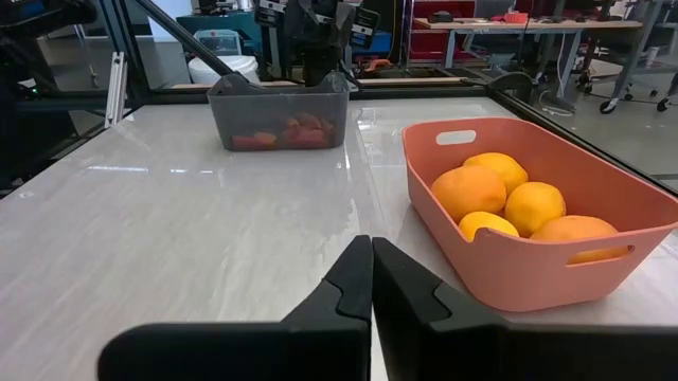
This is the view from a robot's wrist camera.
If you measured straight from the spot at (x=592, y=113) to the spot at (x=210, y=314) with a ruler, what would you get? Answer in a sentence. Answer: distance from the spot at (x=592, y=113) to the spot at (x=210, y=314) is roughly 3250 millimetres
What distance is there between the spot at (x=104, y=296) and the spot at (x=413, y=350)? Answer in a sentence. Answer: The spot at (x=413, y=350) lies at a distance from the spot at (x=104, y=296) of about 290 millimetres.
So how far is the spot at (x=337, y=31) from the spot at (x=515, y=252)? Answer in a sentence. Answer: The 3D distance between the spot at (x=337, y=31) and the spot at (x=515, y=252) comes to 405 millimetres.
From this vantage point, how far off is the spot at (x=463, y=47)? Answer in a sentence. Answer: Looking through the camera, the spot at (x=463, y=47) is about 3019 millimetres away.
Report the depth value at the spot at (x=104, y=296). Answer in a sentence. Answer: The spot at (x=104, y=296) lies at roughly 268 millimetres from the camera.
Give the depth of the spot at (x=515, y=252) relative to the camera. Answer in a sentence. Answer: The z-distance from the camera to the spot at (x=515, y=252) is 209 millimetres.
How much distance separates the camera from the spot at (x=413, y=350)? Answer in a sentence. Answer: Looking through the camera, the spot at (x=413, y=350) is about 64 millimetres away.
